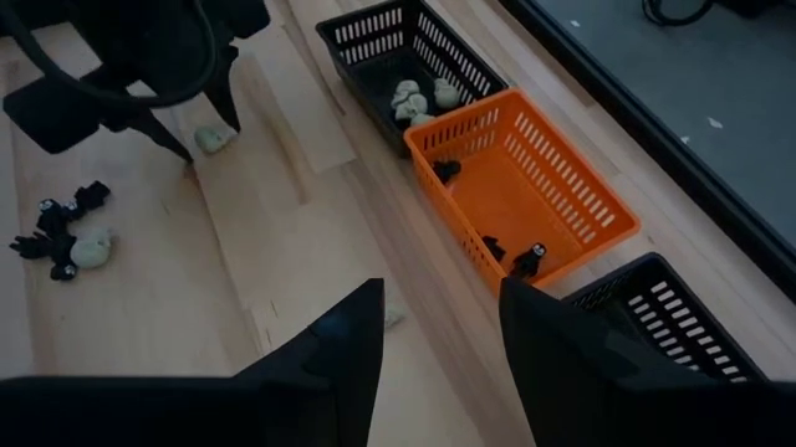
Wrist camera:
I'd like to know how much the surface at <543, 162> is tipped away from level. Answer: 79 deg
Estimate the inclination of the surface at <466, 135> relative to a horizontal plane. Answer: 80 deg
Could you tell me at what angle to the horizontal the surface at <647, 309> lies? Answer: 81 deg
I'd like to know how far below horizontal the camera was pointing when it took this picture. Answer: 61 deg
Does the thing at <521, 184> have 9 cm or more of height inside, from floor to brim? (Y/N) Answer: N
